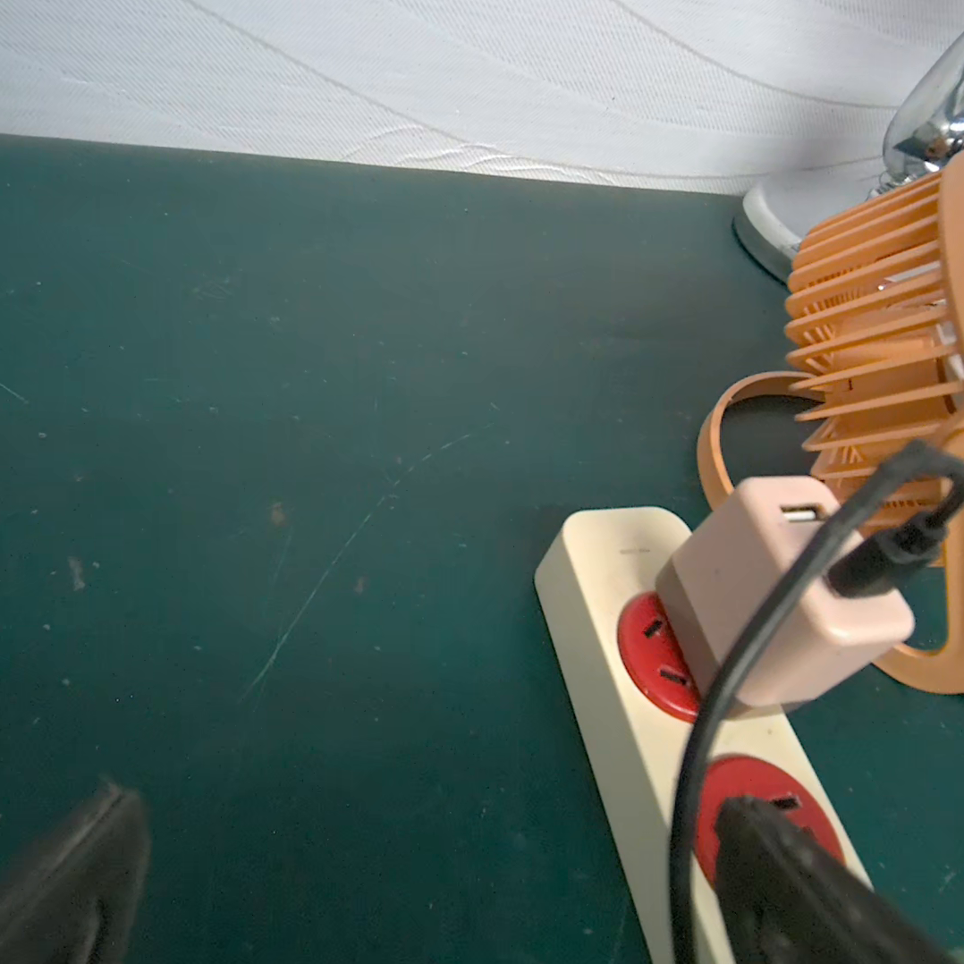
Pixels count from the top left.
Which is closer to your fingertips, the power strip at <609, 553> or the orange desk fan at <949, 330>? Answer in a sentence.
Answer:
Pretty sure it's the power strip.
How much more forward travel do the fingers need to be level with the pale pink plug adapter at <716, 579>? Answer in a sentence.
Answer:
The pale pink plug adapter at <716, 579> is 5.8cm ahead.
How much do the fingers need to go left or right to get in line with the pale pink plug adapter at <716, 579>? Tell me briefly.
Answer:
Best guess: 6.9cm right.
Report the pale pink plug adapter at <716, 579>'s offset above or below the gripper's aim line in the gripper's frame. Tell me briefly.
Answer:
A correction of 0.4cm up.
